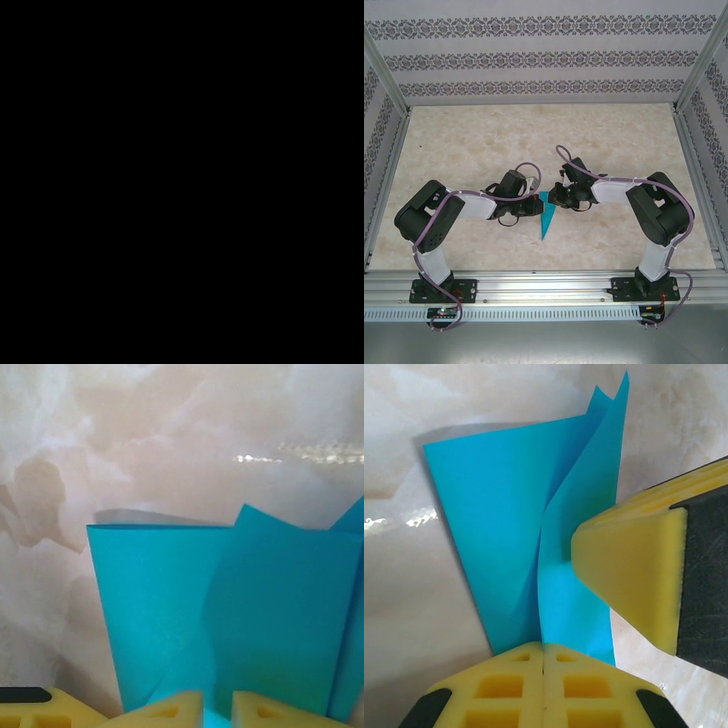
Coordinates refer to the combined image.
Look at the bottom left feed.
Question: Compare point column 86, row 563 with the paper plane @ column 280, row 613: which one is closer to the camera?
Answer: The paper plane @ column 280, row 613.

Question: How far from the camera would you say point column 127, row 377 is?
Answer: 3.6 inches.

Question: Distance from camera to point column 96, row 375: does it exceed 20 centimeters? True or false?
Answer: False.

